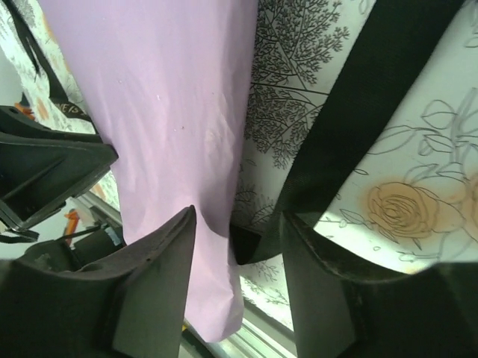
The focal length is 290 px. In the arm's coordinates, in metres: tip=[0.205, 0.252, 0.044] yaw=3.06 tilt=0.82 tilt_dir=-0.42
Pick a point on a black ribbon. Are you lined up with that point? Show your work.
Black ribbon: pixel (351, 111)
Spot straight below the gripper: (276, 189)
Offset right in the picture ≈ 0.032 m
Offset up in the picture ≈ 0.057 m
Picture right, in the arm's axes = (cos(yaw), sin(yaw)) = (cos(3.06), sin(3.06)) = (-0.997, 0.082)
Picture up, in the arm's axes = (-sin(yaw), cos(yaw)) = (-0.082, -0.997)
Move = offset right * picture right + offset up * picture up = 0.032 * (-0.997, 0.082) + 0.057 * (-0.082, -0.997) = (-0.037, -0.054) m
Target = tip + move = (0.205, 0.252) + (-0.037, -0.054) = (0.168, 0.198) m
Length of the move = sqrt((-0.037)^2 + (-0.054)^2) = 0.065 m
Lined up (within 0.02 m)? 0.065 >= 0.02, so no
